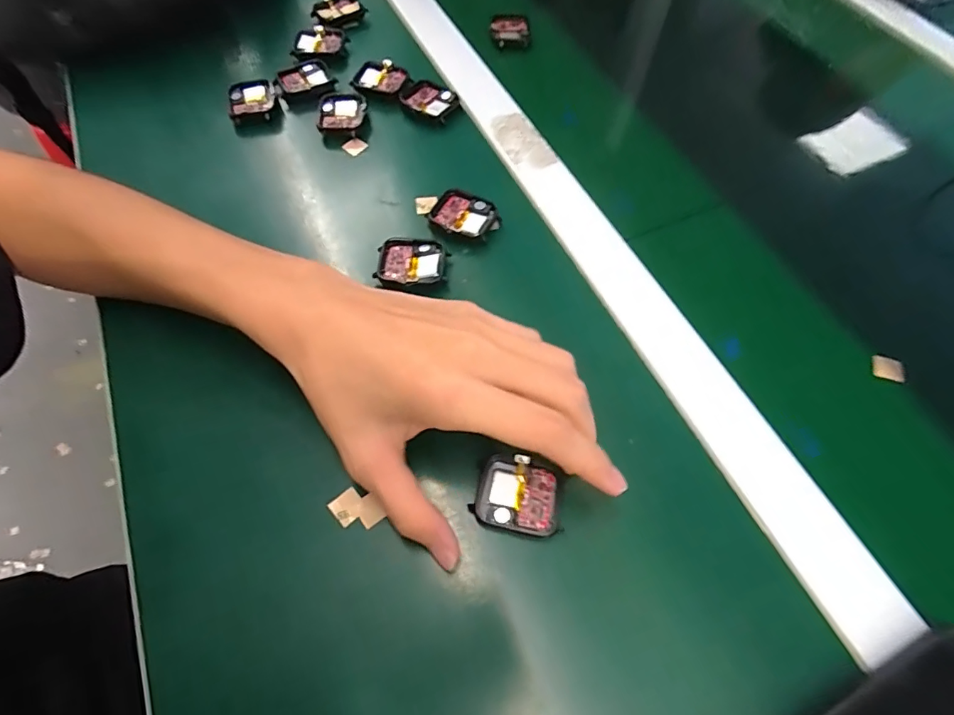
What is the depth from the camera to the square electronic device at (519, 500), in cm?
25.0
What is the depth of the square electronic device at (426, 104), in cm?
39.9
